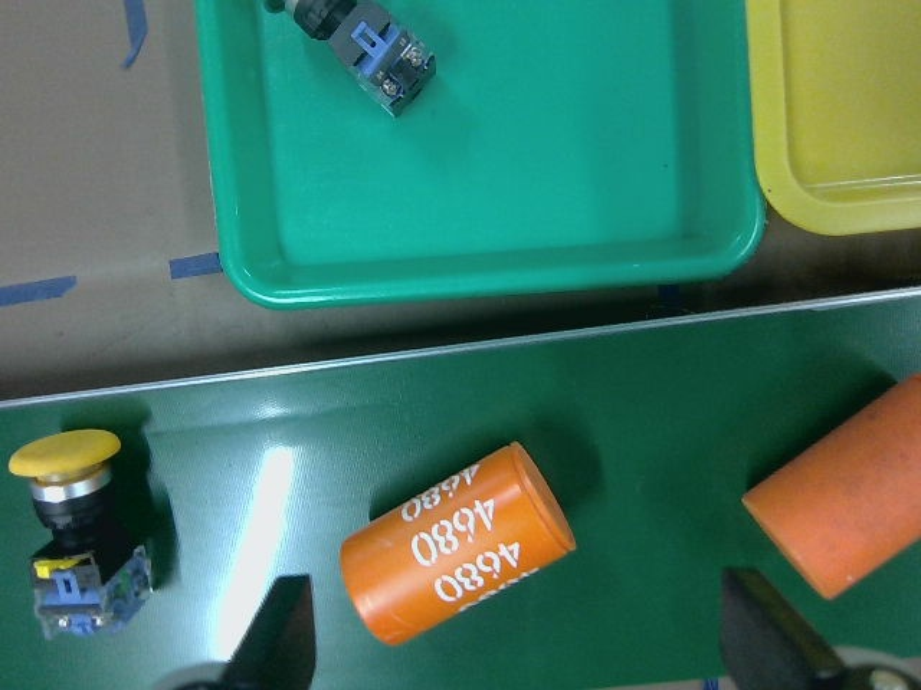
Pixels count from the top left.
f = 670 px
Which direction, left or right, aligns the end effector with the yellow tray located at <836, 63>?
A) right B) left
A) right
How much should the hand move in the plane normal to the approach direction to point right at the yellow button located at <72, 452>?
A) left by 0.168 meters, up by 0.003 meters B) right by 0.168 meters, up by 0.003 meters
A) left by 0.168 meters, up by 0.003 meters
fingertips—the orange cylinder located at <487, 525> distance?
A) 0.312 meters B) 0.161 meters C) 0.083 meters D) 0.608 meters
C) 0.083 meters
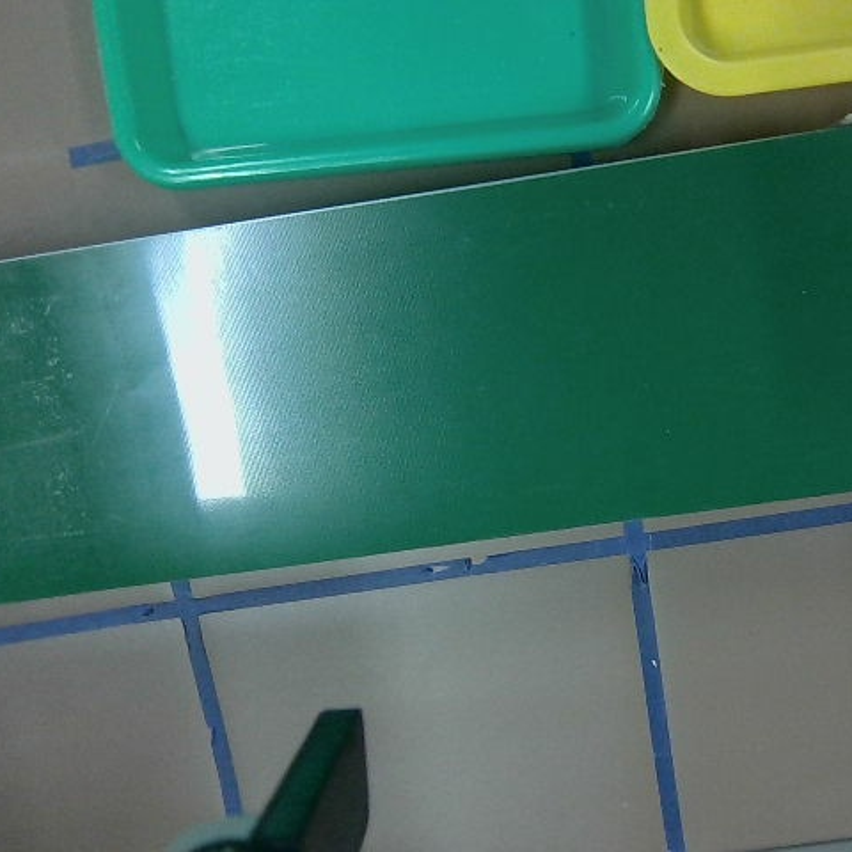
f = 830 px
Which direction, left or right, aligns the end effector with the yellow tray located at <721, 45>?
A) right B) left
A) right
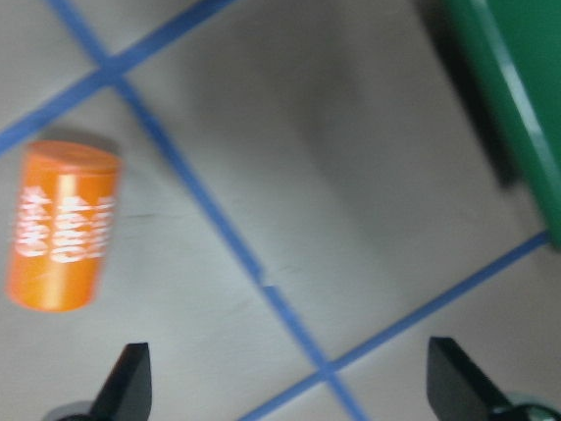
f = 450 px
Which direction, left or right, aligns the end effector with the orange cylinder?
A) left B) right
A) left
